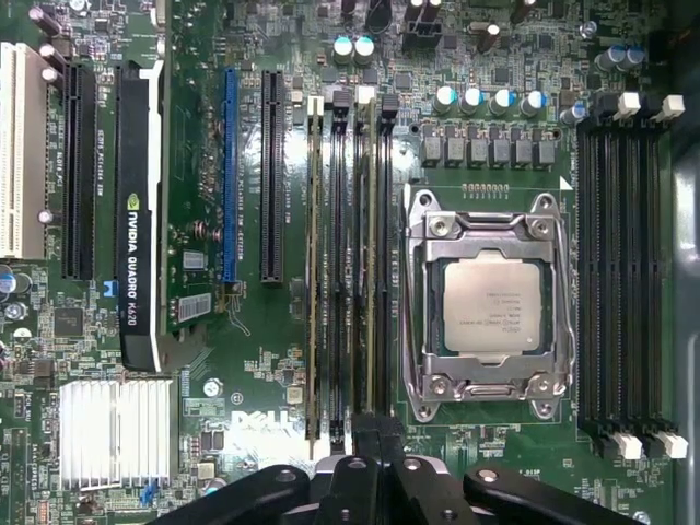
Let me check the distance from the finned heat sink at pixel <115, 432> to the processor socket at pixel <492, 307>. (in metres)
Looks like 0.166 metres.
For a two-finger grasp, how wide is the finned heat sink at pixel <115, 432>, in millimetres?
43 millimetres, roughly.
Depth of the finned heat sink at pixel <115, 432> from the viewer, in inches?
6.9 inches or so.
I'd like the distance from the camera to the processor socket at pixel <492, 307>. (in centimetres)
Looks like 18.9 centimetres.
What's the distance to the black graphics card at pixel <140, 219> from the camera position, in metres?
The depth is 0.119 metres.
